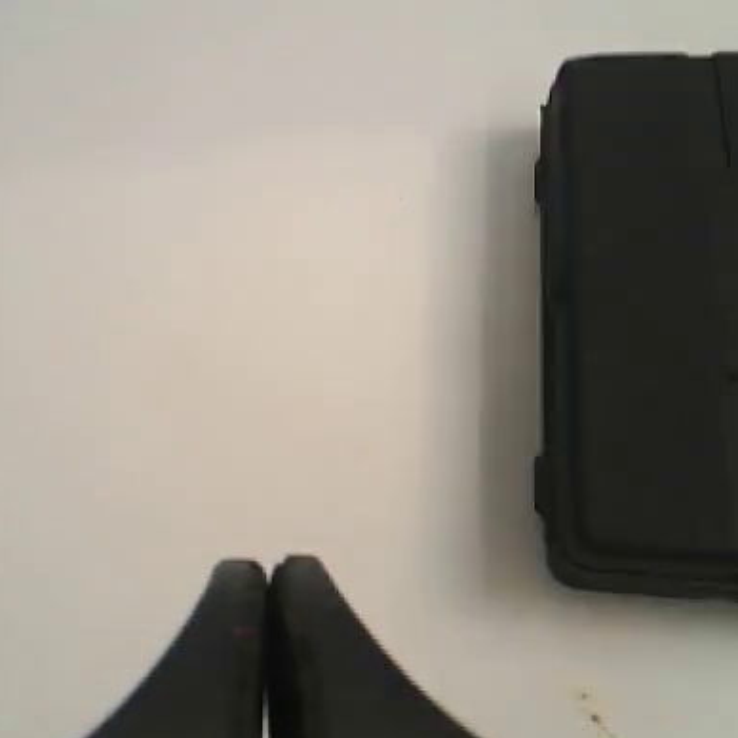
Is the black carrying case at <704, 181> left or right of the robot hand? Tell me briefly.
Going by the photo, right.
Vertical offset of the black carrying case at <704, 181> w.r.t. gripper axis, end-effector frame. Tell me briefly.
21 mm up.
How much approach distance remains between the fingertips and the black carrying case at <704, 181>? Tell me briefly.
That'd be 329 mm.
